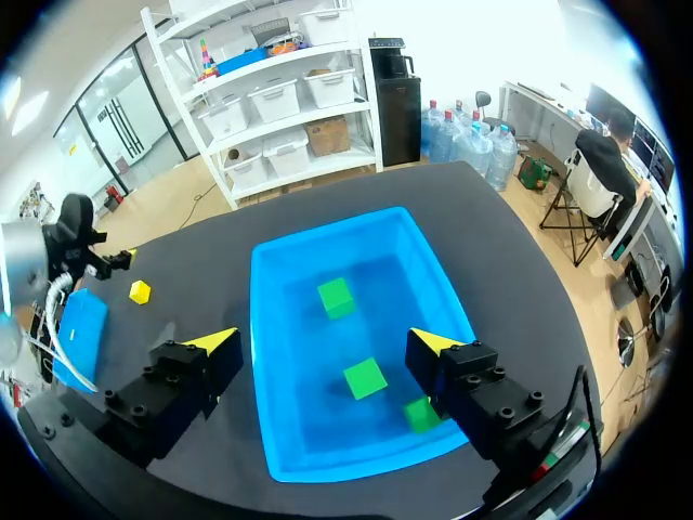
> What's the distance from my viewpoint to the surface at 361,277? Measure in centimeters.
26.6
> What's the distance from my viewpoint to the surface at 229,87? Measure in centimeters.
127.2
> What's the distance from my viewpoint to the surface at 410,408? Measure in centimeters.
14.6
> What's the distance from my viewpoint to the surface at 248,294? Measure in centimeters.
29.0
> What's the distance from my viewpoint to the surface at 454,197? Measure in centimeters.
32.6
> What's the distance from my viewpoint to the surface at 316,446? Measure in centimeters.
16.0
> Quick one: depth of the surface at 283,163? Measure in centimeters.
141.9
